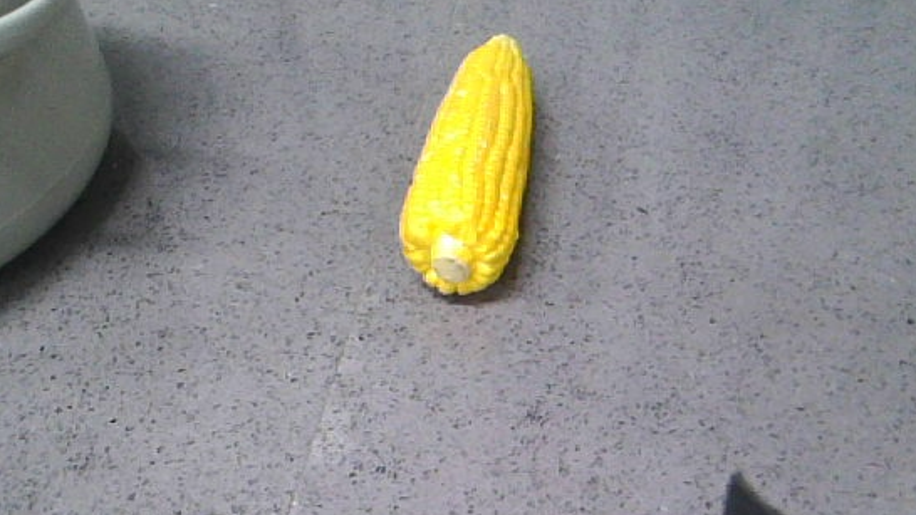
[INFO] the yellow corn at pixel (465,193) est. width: 49 millimetres
